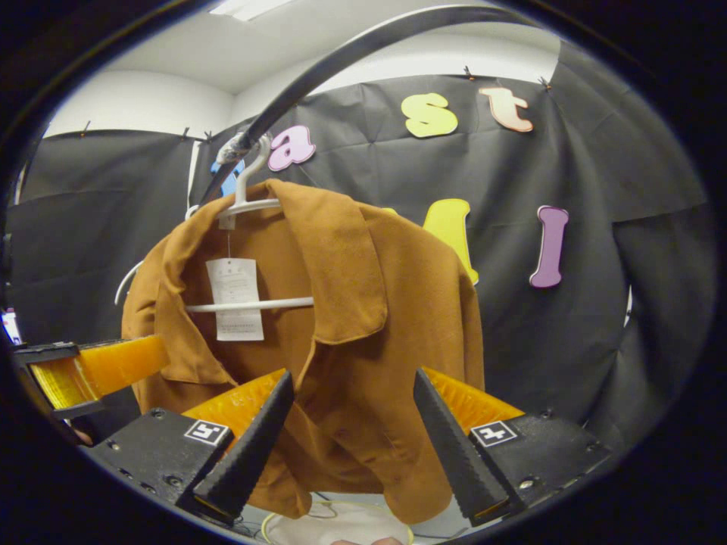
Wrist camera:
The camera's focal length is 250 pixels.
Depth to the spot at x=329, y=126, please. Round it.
Approximately 77 cm.
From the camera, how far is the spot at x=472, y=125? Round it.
63 cm.
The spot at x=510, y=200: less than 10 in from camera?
no
